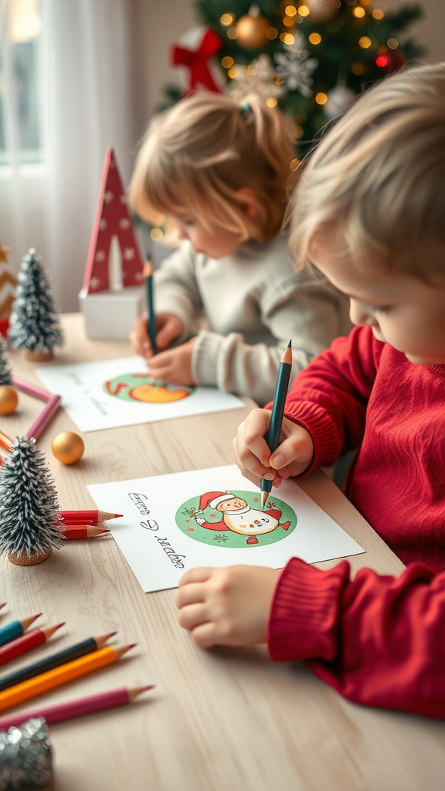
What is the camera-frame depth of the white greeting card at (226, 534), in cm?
67.4
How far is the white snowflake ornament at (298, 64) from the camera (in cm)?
177.6
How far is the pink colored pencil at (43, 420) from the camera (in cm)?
88.5
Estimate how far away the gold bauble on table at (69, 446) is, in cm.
77.6
